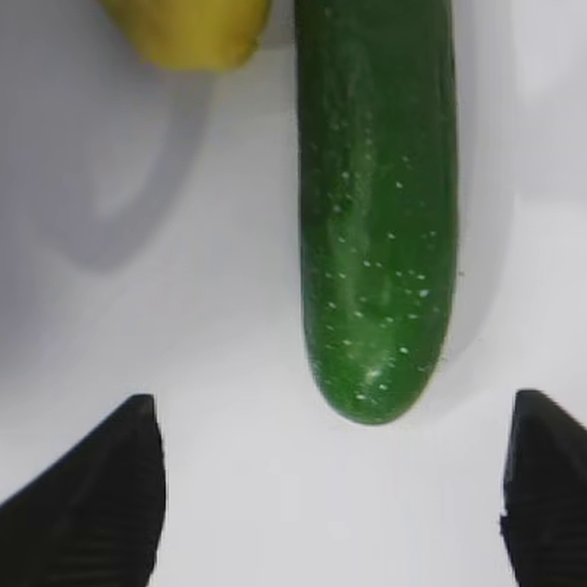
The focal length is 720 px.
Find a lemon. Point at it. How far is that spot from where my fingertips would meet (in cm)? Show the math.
Where the fingertips would meet: pixel (329, 441), depth ≈ 12.1 cm
Lemon: pixel (185, 8), depth ≈ 18.7 cm
Ahead = object depth - fingertip depth = 18.7 - 12.1 = 6.6 cm
Right of the fingertips ≈ -3.8 cm
Down from the fingertips ≈ -9.8 cm
Total distance = √(ahead² + right² + down²) = √(6.6² + (-3.8)² + (-9.8)²) = 12.4 cm
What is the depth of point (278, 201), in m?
0.22
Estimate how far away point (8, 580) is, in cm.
6.9
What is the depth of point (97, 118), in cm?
22.6
